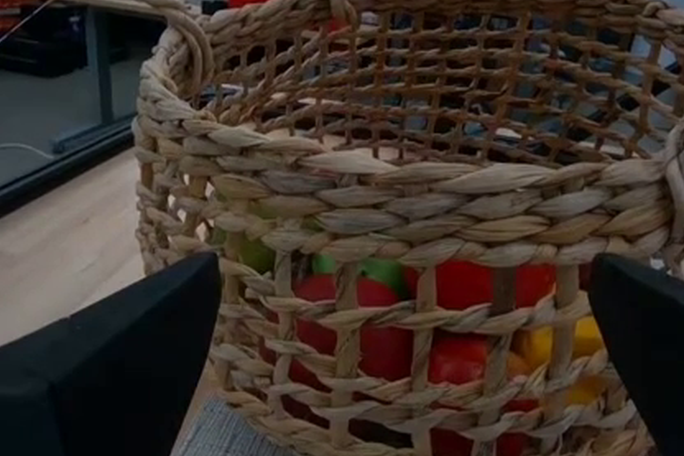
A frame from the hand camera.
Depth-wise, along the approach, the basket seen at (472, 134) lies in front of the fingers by 298 millimetres.
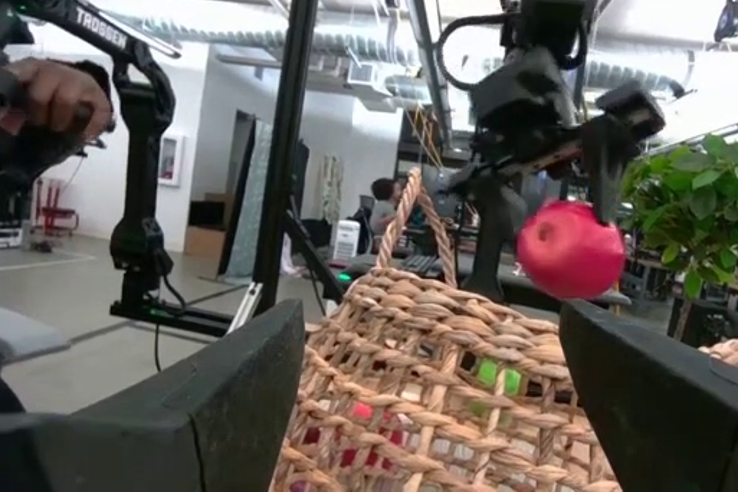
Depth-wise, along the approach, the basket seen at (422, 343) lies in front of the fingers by 103 millimetres.
